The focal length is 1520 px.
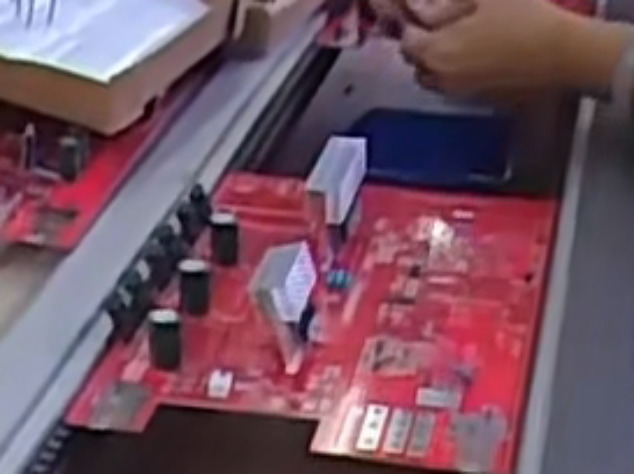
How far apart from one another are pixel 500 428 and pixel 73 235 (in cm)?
26.7

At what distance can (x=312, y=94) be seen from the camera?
1.131 meters

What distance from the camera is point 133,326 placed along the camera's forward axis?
0.739 meters

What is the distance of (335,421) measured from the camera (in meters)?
0.673

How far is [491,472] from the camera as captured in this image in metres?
0.650

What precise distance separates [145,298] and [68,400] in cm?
8.8

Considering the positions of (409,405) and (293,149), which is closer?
(409,405)

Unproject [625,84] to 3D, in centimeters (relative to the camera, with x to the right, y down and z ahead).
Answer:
(17.7, -8.7, 87.2)

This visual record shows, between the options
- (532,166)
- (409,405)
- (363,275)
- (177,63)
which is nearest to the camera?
(409,405)

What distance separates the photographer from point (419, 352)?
730 millimetres

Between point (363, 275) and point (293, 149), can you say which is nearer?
point (363, 275)

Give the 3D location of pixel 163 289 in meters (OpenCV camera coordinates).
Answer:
(-0.078, 0.027, 0.769)

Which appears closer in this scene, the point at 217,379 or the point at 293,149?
the point at 217,379

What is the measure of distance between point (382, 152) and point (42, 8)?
0.245m

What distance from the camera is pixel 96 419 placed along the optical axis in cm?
68.9

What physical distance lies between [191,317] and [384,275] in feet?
0.369

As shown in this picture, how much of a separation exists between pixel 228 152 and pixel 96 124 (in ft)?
0.414

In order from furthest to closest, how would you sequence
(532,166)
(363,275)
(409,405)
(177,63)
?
(532,166) > (177,63) > (363,275) > (409,405)

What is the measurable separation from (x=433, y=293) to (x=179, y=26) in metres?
0.346

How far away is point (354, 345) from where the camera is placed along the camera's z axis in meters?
0.741

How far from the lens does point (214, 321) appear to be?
0.753 meters

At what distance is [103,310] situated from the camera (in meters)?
0.741

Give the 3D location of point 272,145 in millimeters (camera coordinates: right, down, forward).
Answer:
(-31, -64, 1065)
